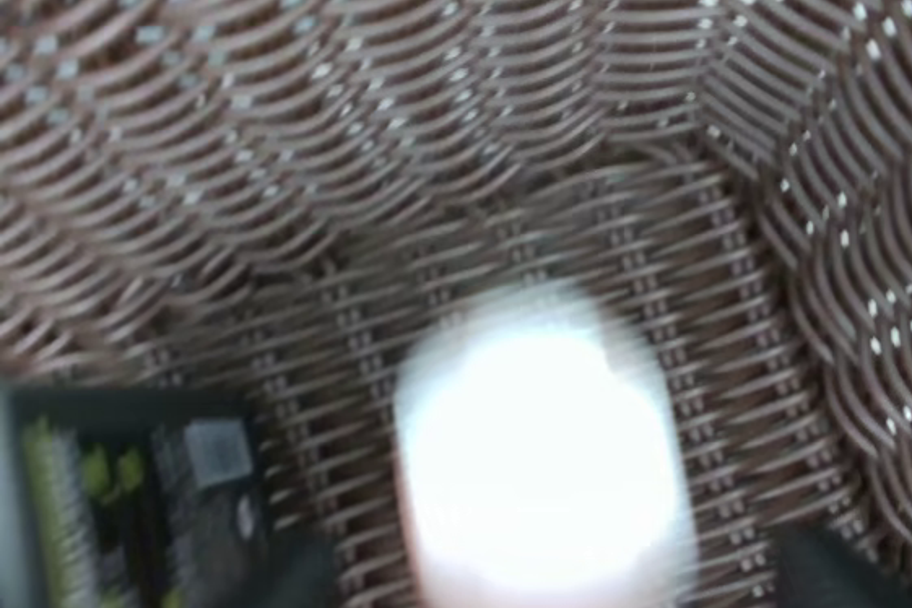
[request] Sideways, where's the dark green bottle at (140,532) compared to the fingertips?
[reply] Left 5.9 centimeters.
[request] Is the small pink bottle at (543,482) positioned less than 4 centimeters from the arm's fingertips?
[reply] No.
